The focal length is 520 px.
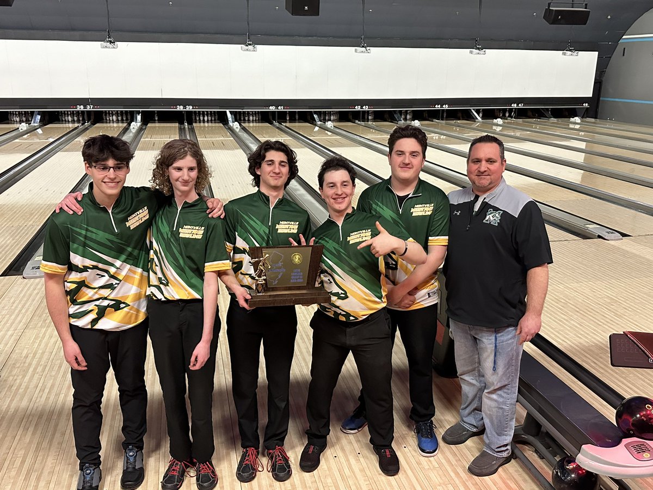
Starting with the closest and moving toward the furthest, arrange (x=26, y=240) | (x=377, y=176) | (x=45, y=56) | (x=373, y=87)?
(x=26, y=240) < (x=377, y=176) < (x=45, y=56) < (x=373, y=87)

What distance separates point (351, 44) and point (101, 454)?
33.9 ft

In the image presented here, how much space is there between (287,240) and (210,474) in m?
0.88

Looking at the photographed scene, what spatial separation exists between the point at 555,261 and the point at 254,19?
8.14 m

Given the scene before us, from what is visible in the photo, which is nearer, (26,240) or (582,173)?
(26,240)

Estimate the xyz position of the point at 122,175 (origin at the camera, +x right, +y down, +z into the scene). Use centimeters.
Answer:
(-68, -23, 176)

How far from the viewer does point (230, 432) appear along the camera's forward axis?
7.12ft

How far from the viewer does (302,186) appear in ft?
18.5

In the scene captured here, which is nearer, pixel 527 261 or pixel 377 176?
pixel 527 261

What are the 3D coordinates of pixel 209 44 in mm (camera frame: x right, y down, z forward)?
(-2266, -3864, 10125)

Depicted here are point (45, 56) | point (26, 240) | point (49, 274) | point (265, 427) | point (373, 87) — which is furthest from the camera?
point (373, 87)

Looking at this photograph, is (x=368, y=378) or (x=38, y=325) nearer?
(x=368, y=378)

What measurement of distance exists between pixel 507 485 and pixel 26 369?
2146 mm

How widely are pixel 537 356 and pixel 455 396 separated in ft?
1.64

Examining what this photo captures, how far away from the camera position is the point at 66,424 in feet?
7.01

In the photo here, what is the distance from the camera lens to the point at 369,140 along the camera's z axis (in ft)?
28.5

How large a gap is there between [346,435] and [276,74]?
950 centimetres

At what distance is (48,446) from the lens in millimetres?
2010

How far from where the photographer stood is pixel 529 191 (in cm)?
550

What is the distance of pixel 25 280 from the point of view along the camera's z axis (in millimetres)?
3348

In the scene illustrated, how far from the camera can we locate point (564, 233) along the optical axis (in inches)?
169

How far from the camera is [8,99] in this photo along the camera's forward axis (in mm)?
9531

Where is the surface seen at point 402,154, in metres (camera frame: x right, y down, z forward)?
(0.29, -0.34, 1.96)
